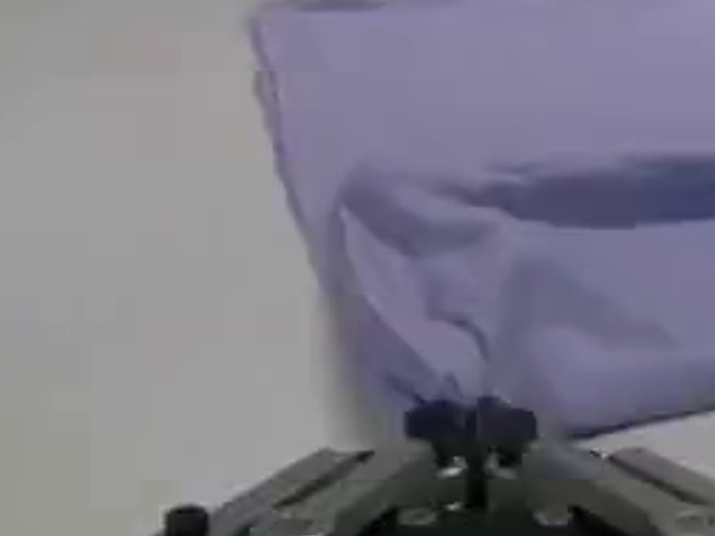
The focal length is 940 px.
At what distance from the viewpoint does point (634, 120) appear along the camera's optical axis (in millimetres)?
353

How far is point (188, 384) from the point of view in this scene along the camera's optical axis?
0.264m

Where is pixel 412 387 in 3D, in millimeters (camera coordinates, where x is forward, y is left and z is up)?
(241, -14, -30)

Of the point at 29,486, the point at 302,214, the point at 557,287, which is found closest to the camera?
the point at 29,486

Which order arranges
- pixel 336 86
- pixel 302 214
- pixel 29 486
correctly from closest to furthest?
pixel 29 486
pixel 302 214
pixel 336 86

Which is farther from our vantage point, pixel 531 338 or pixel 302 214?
pixel 302 214

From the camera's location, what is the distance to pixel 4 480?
0.241 meters

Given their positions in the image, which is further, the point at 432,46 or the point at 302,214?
the point at 432,46

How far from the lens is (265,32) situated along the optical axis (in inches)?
17.94

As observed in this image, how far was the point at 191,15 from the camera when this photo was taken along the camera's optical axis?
504 mm

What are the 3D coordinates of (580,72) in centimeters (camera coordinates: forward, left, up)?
(39.5, -9.7, 8.5)

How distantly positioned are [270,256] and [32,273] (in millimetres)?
79

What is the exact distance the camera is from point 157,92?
425 mm

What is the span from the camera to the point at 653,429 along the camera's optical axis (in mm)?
233

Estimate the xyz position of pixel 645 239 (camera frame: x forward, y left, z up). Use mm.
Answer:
(292, -92, 9)

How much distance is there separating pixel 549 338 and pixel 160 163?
0.186 m

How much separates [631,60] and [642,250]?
0.145 metres

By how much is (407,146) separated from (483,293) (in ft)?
0.336

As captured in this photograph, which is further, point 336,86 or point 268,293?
point 336,86

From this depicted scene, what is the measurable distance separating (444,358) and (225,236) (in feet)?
0.356

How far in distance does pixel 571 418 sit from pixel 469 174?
110 mm

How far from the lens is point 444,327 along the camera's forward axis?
0.259 metres

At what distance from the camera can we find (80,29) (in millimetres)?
503
